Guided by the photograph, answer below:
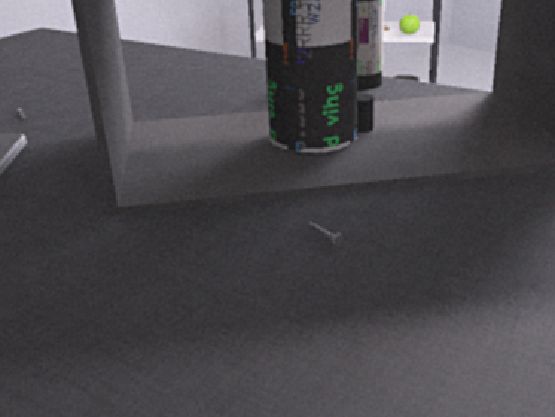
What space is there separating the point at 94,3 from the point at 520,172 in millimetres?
300

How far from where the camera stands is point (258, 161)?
0.468 m

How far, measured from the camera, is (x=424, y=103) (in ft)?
1.840

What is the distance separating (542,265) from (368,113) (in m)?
0.200

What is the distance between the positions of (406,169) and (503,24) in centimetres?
19.2

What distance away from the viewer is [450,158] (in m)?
0.458

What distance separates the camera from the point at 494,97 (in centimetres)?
56.7

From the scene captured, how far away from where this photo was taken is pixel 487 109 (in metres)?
0.542

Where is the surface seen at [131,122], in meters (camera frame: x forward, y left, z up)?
(0.538, 0.119, 0.071)

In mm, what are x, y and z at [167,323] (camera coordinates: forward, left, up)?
(318, 53, -55)

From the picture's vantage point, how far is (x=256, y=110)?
0.578m

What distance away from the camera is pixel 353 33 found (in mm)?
442

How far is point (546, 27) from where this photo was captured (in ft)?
1.562
